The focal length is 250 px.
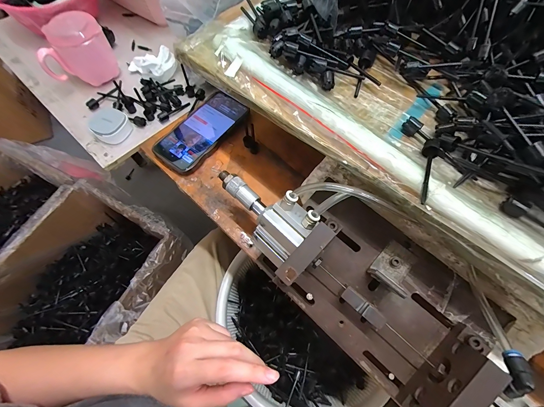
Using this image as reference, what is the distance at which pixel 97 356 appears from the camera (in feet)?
0.92

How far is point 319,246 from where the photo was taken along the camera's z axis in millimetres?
250

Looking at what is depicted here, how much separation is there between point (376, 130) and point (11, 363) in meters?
0.46

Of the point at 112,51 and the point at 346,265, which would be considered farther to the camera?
the point at 112,51

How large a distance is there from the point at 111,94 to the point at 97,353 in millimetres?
412

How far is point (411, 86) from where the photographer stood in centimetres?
30.2

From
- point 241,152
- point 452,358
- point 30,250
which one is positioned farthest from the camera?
point 30,250

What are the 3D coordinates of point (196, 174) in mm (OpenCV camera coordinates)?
(-119, -46, 400)

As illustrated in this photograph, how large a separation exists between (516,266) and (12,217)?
3.505 feet

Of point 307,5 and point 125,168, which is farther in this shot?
point 125,168

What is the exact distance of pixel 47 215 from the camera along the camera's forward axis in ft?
2.11

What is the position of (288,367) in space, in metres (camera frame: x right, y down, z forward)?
(0.029, 0.293, 0.457)

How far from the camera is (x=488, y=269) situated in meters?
0.22

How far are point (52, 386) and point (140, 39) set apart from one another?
582 millimetres

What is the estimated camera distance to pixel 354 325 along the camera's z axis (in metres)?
0.29

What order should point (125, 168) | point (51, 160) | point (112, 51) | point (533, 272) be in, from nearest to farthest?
point (533, 272)
point (112, 51)
point (51, 160)
point (125, 168)

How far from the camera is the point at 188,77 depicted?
451mm

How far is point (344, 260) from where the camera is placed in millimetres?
310

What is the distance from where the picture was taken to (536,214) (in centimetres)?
23.5

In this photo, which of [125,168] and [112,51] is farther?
[125,168]

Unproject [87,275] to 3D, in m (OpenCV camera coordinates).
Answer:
(-0.498, 0.193, 0.689)

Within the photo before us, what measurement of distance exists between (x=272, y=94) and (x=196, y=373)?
0.29 m

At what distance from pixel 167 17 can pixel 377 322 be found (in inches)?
21.30
